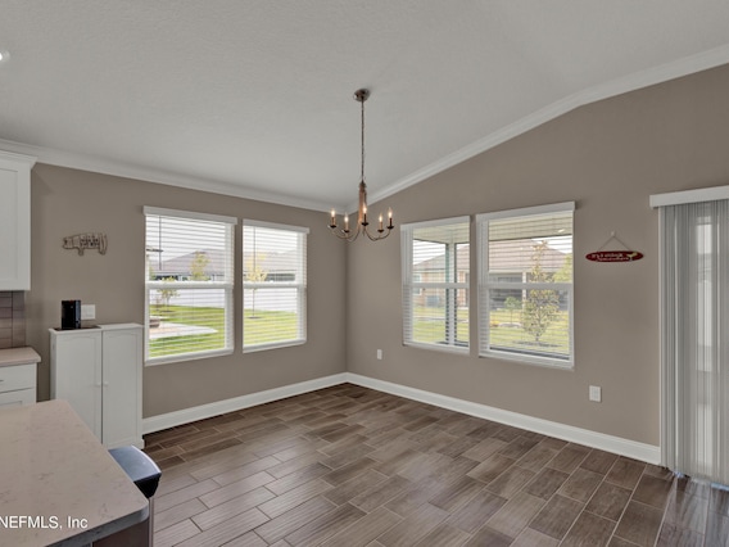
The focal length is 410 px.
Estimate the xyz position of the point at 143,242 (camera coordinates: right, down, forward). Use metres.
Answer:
(-2.15, -0.31, 3.89)

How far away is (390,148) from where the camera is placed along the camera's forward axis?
4.22m

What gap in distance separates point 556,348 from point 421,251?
6.09 feet

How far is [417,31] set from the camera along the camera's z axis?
105 inches

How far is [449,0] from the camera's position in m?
2.47

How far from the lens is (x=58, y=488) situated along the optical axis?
3.29ft

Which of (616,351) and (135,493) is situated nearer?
(135,493)

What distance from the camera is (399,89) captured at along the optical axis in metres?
3.25

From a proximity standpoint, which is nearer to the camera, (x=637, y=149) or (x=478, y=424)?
(x=637, y=149)

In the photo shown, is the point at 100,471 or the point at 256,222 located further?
the point at 256,222

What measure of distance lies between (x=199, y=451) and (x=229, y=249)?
83.1 inches

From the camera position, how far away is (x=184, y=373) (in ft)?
13.7

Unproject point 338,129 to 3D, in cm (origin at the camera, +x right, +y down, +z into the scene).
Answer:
(-24, -132, 371)

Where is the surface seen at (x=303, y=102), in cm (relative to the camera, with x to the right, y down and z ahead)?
(-49, -137, 323)

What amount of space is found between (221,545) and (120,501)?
164 cm

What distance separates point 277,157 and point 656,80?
3.32 m

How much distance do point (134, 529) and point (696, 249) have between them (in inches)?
151

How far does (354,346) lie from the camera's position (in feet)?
18.8

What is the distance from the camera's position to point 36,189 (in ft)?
10.8

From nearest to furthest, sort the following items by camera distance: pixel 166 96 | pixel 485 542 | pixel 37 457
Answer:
1. pixel 37 457
2. pixel 485 542
3. pixel 166 96

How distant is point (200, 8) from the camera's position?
2213 millimetres

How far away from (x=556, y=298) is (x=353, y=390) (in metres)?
2.78

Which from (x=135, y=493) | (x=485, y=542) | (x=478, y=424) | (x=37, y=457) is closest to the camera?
(x=135, y=493)
